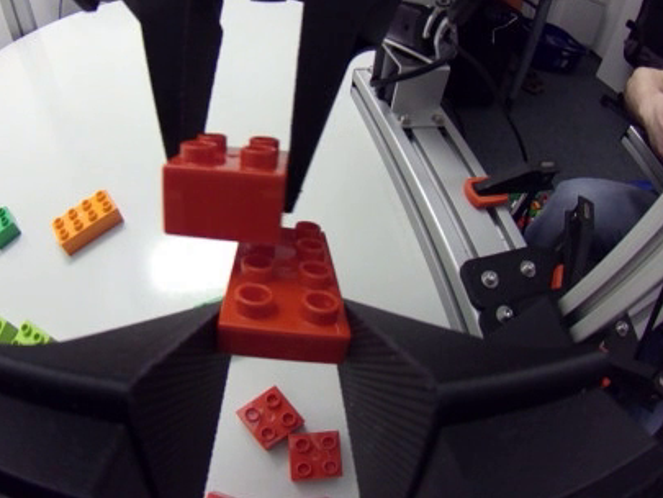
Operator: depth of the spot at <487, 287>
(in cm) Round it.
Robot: ~25cm
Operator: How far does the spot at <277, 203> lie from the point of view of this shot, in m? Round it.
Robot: ~0.09m
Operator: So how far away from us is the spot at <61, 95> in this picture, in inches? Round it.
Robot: ~16in
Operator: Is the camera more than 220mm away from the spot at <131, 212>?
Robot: yes
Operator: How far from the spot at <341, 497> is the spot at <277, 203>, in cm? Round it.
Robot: ~21cm
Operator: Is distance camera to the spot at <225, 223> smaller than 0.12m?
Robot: yes
